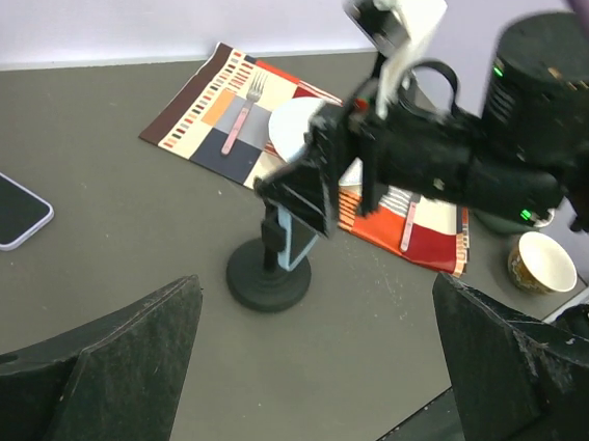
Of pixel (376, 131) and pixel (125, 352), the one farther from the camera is pixel (376, 131).
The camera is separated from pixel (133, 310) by 10.7 centimeters.
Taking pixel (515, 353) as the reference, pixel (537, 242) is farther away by 60.6 centimeters.
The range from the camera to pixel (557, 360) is 7.0 centimeters.
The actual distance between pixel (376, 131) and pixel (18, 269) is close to 44.8 centimeters.
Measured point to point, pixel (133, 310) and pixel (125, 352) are 1.7 centimeters apart.
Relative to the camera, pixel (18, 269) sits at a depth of 47.6 centimeters.
